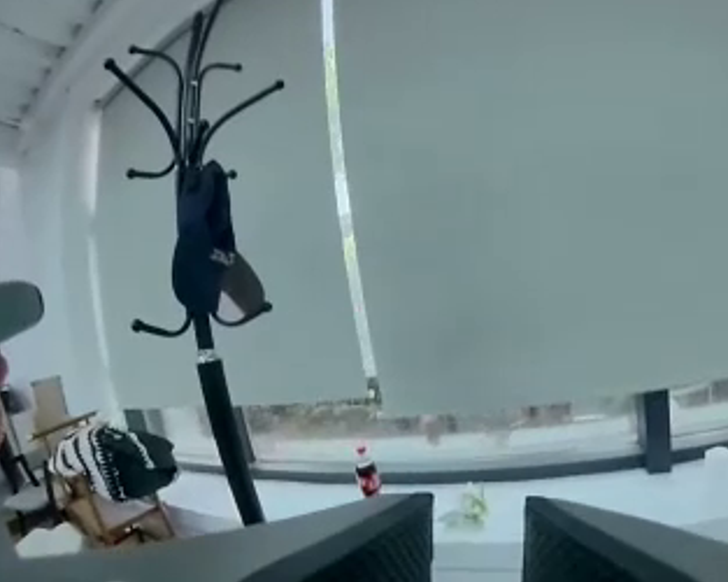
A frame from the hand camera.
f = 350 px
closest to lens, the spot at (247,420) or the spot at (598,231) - The spot at (598,231)
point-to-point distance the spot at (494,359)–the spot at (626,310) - 39.5 centimetres
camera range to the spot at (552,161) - 82.2 centimetres
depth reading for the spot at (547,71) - 81.7 centimetres
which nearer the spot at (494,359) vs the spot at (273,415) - The spot at (494,359)
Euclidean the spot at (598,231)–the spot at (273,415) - 147.2 centimetres
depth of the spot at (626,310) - 73.3 centimetres
